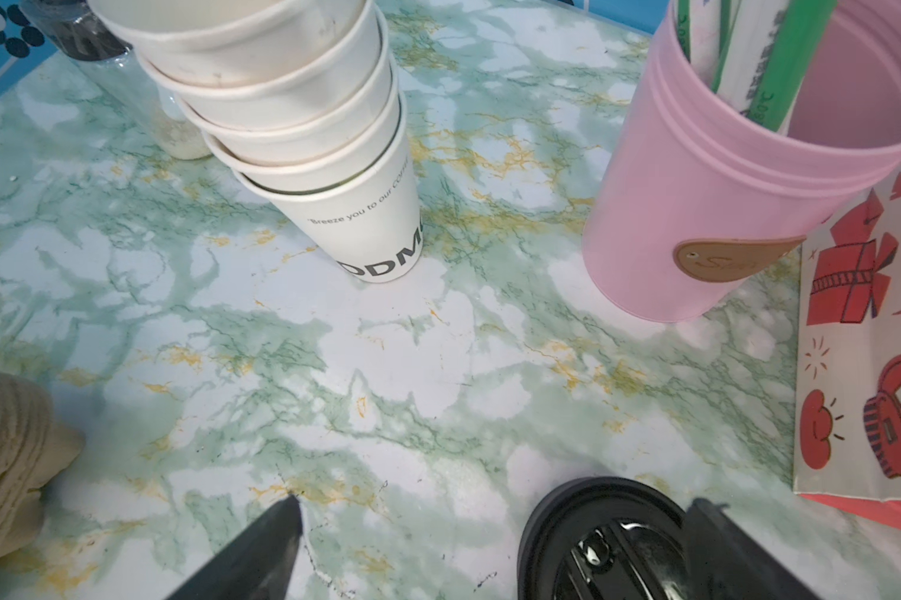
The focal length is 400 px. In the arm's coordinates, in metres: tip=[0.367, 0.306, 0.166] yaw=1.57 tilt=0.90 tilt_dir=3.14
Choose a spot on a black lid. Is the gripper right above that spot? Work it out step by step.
Black lid: at (604, 569)
Where the gripper would land: (485, 502)
Error right in the picture ≈ 0.049 m
Error up in the picture ≈ -0.023 m
Picture right, in the arm's axes = (cos(yaw), sin(yaw)) = (cos(1.57), sin(1.57)) = (0.001, 1.000)
Picture up, in the arm's axes = (-sin(yaw), cos(yaw)) = (-1.000, 0.001)
Move = error right * picture right + error up * picture up = 0.049 * (0.001, 1.000) + (-0.023) * (-1.000, 0.001) = (0.023, 0.049) m
Goal = tip + move = (0.367, 0.306) + (0.023, 0.049) = (0.390, 0.355) m
Length of the move = sqrt(0.023^2 + 0.049^2) = 0.054 m
Lined up (within 0.02 m)? 0.054 >= 0.02, so no
